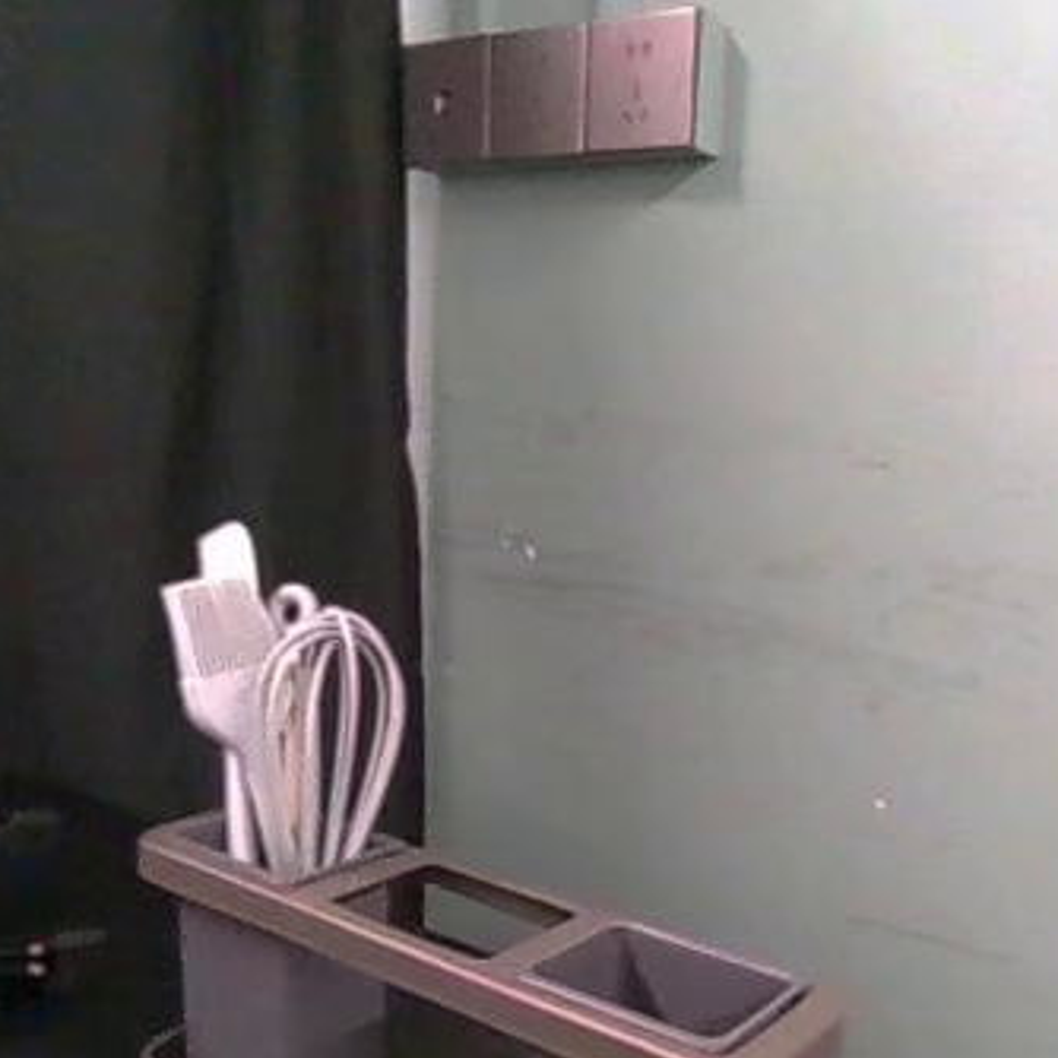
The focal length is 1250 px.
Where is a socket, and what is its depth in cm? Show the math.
Position in the image: (533, 64)
Opposite edges: (538, 30), (538, 156)
Size in pixels = 156 - 30 = 126 px
Actual size ≈ 8.4 cm
Distance from the camera = focal length · actual size / size in pixels = 1250 · 8.4 / 126 = 83.3 cm
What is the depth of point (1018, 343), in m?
0.774
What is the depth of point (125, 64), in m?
0.860
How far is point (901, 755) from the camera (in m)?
0.871
